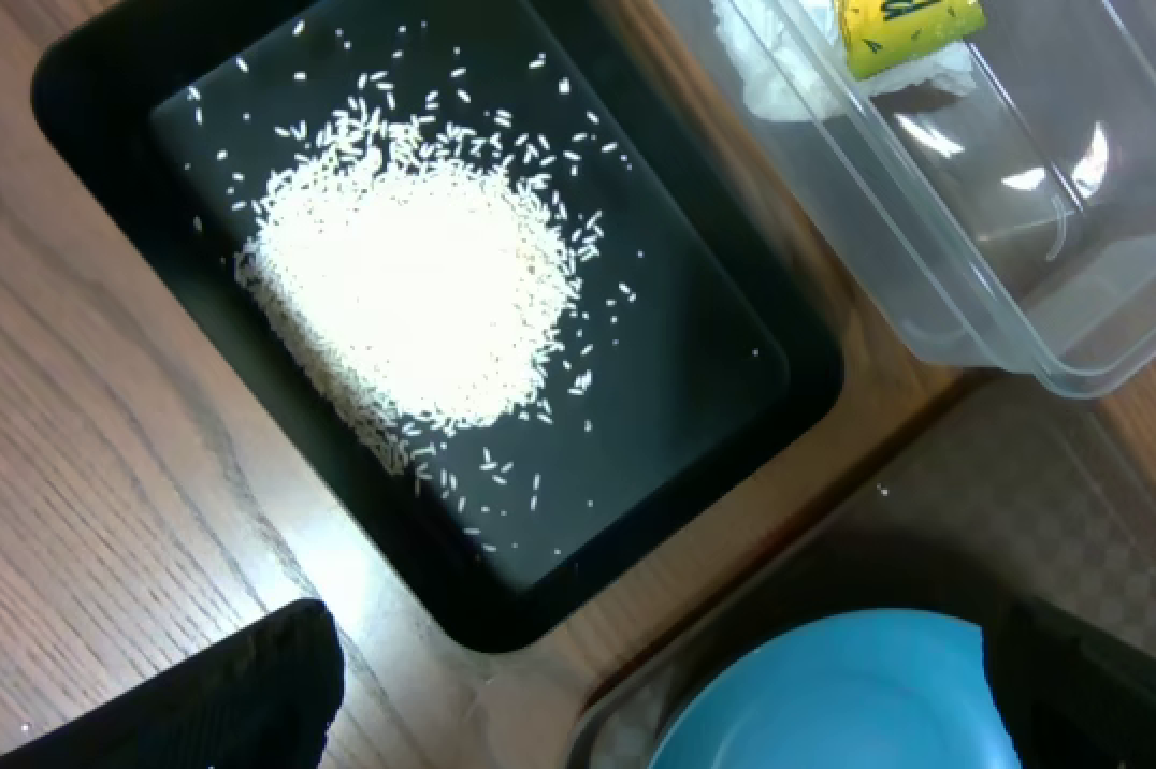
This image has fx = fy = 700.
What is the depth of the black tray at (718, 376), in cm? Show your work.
True size ≈ 20.4 cm
Edge pixels: (248, 382), (636, 74)
Apparent size = √((636 − 248)² + (382 − 74)²) = 495 px
Depth = focal length × true size / apparent size = 700 × 20.4 / 495 = 28.8 cm
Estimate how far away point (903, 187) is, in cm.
23.0
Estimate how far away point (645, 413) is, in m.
0.303
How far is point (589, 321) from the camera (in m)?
0.300
